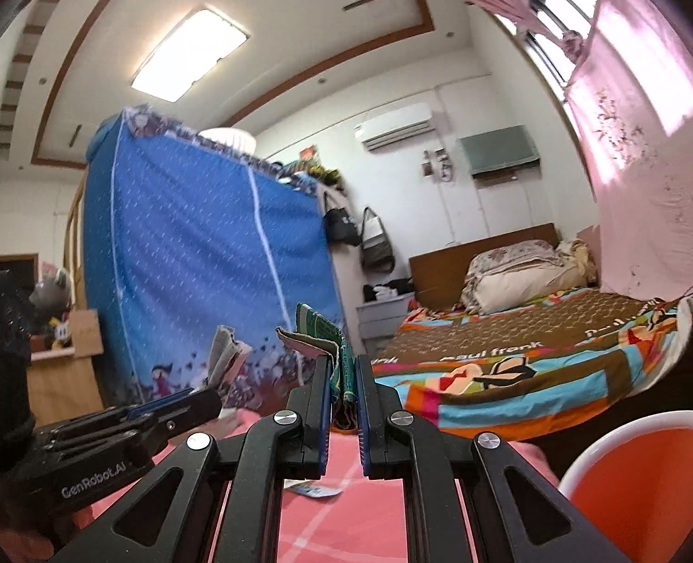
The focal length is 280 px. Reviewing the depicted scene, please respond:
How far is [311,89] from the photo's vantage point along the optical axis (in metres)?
2.794

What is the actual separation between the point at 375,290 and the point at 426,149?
1505 mm

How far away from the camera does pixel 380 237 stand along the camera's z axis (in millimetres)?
2679

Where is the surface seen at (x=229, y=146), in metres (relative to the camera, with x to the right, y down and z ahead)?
(-0.620, -0.733, 1.305)

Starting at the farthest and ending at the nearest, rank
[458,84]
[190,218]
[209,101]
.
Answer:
1. [209,101]
2. [458,84]
3. [190,218]

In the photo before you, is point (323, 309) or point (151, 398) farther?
point (323, 309)

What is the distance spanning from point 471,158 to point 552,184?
2.618ft

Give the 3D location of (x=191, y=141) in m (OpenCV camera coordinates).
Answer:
(-0.716, -0.662, 1.062)

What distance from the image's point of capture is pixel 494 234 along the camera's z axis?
7.531 ft

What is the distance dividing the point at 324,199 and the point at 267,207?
83.6 centimetres

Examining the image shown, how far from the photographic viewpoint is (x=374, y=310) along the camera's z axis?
229.2 centimetres

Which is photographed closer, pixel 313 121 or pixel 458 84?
pixel 458 84

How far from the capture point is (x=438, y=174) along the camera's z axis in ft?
8.154

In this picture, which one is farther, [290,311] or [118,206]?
[290,311]

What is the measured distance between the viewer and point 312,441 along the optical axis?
0.069m

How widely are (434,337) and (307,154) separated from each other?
101.89 inches

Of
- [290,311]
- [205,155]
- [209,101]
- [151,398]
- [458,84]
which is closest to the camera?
[151,398]

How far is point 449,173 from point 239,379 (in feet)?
8.051

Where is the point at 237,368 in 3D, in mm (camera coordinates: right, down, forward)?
(-63, 50, 150)

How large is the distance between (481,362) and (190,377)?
3.227 feet

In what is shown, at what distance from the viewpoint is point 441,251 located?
2.428 meters

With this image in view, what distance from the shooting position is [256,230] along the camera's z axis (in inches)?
52.94

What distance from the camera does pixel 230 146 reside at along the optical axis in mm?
1312
